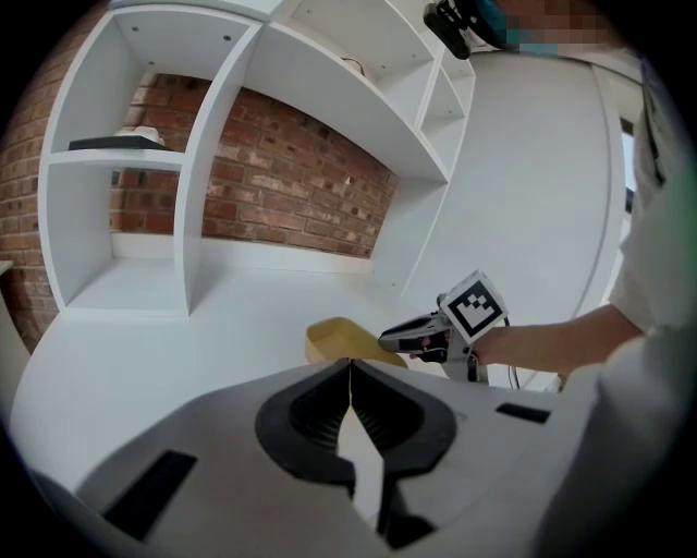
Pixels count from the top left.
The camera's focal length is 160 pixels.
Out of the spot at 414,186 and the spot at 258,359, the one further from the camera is the spot at 414,186.
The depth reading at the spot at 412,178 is 66 centimetres.
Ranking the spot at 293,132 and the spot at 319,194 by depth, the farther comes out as the spot at 319,194.
